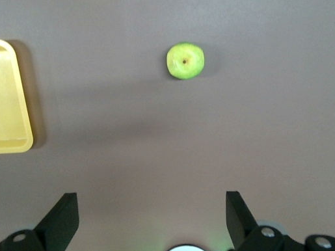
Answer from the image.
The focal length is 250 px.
tool tip to the apple at (x=184, y=60) (centimetres): 36.0
